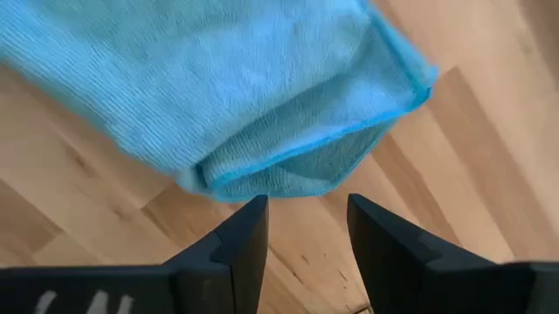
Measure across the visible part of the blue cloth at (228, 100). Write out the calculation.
Physical span ≈ 19.6 cm
Edge pixels: (58, 100), (425, 100)
Apparent span = 425 − 58 = 367 px
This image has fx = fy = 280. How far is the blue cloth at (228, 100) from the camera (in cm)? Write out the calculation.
Depth = focal length × physical span / apparent span = 280 × 19.6 / 367 = 15.0 cm
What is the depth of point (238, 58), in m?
0.150
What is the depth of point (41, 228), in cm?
17.2
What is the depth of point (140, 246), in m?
0.181
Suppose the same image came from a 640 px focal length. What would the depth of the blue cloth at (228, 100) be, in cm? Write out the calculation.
Depth = focal length × physical span / apparent span = 640 × 19.6 / 367 = 34.2 cm
